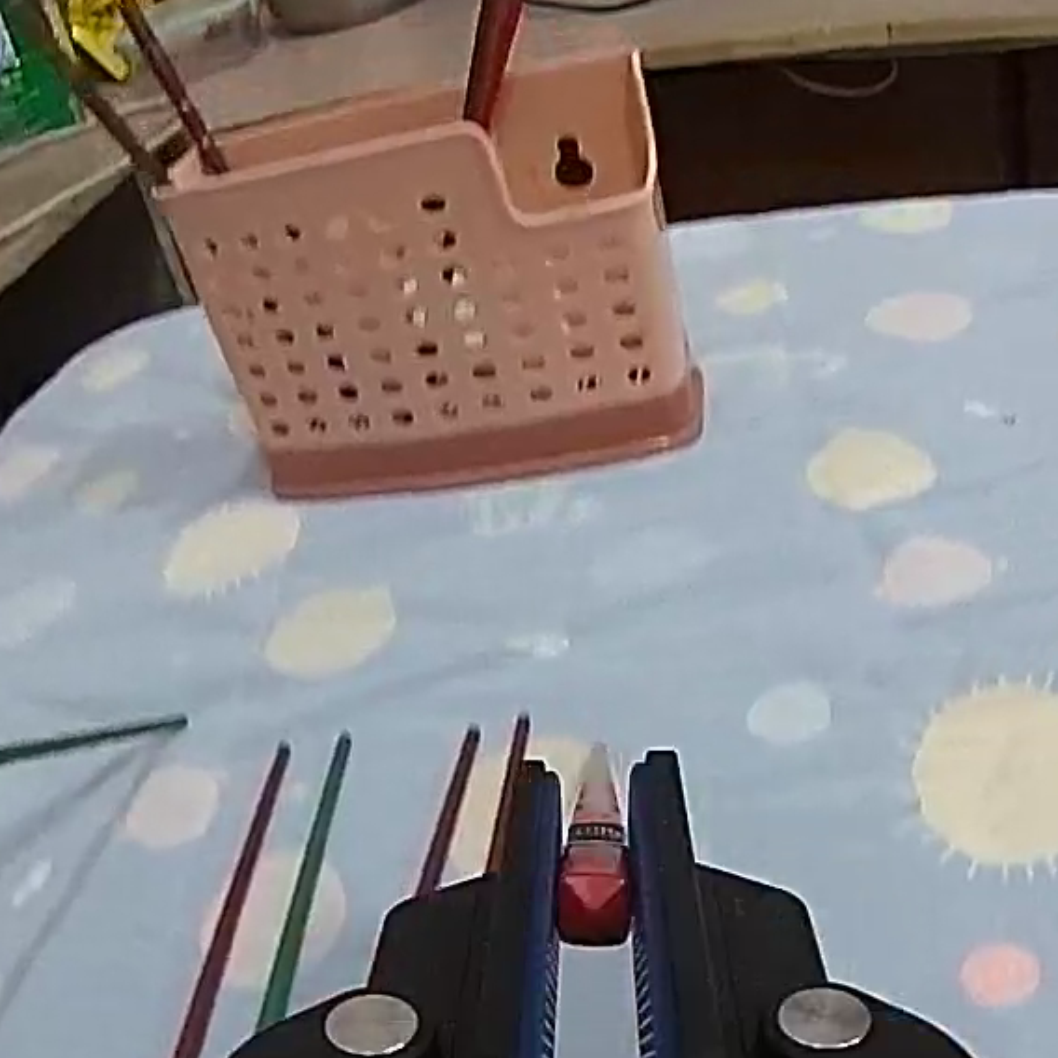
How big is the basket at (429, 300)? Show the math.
Physical size ~ 16.1 cm
Edge pixels: (392, 92), (469, 483)
Apparent size = sqrt((469 - 392)**2 + (483 - 92)**2) = 399 px
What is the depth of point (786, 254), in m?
0.568
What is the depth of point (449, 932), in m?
0.087
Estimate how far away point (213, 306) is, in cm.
43.7
